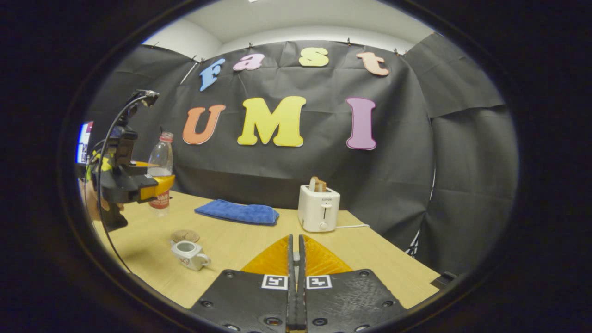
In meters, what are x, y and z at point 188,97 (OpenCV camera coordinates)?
(-0.877, -0.651, 0.808)

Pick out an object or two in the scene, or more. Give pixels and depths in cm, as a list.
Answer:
- small white ceramic teapot (190, 255): 17.0 cm

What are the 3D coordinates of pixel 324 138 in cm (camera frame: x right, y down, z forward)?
(12.8, -16.5, 68.8)

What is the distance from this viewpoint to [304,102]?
0.715m

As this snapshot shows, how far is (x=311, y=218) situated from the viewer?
484mm

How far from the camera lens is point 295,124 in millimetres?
718

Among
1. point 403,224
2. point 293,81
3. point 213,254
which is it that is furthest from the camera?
point 293,81

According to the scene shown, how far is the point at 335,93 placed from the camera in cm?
69.4

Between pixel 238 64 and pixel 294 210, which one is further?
pixel 238 64

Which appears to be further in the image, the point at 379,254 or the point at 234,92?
the point at 234,92

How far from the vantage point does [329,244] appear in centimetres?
40.1

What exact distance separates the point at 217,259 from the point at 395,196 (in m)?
0.765

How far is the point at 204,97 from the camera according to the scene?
800 millimetres

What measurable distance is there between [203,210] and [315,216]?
47.8cm

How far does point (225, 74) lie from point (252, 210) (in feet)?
3.556

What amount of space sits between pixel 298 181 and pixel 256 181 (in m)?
0.210

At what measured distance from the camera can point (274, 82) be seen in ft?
2.484

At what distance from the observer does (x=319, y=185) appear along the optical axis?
0.572 m
